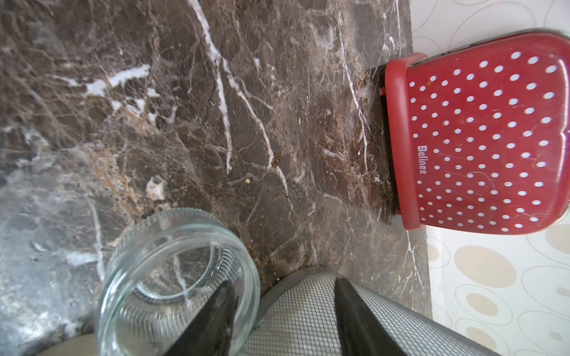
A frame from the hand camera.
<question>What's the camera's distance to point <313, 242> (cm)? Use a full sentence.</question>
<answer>From the viewpoint of this photo, point <313, 242> is 25.0 cm away.</answer>
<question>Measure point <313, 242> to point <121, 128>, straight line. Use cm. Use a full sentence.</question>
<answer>The actual distance between point <313, 242> and point <121, 128> is close to 21.5 cm.</answer>
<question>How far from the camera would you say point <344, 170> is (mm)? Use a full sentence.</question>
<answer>In this image, the depth of point <344, 170> is roughly 278 mm.</answer>
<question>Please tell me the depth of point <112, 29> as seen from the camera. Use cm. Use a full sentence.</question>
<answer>The distance between the lens and point <112, 29> is 12.6 cm.</answer>
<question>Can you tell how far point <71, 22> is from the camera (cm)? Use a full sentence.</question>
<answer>The distance between the lens and point <71, 22> is 11.6 cm.</answer>
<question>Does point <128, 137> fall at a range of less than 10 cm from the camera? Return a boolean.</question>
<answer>False</answer>
